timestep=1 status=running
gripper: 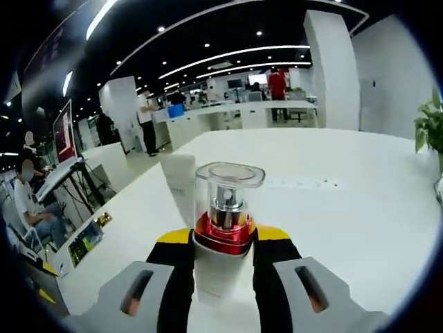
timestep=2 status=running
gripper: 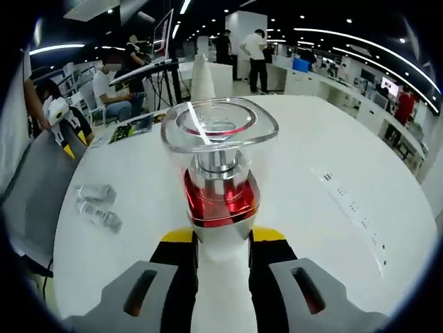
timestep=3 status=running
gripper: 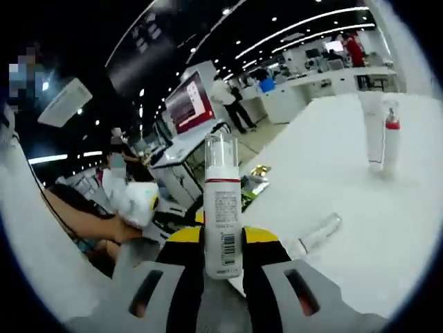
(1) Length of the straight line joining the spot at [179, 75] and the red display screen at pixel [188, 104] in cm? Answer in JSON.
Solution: {"answer_cm": 483.8}
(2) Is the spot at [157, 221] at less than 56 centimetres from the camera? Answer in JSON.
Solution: {"answer": true}
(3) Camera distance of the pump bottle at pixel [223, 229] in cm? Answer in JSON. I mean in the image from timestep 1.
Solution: {"answer_cm": 8.1}
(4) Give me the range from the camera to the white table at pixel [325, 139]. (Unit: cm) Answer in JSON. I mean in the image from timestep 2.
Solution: {"answer_cm": 33.4}
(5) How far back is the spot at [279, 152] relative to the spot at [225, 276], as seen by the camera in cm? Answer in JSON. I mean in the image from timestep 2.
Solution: {"answer_cm": 16.2}
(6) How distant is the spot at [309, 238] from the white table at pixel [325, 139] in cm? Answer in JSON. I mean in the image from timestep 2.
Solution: {"answer_cm": 29.6}
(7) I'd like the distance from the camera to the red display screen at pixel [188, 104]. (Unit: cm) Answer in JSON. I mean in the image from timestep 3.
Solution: {"answer_cm": 63.4}
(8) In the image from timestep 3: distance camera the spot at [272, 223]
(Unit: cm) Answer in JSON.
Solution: {"answer_cm": 28.6}
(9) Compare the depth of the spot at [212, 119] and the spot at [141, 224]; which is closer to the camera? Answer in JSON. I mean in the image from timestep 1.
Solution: {"answer": "spot at [141, 224]"}
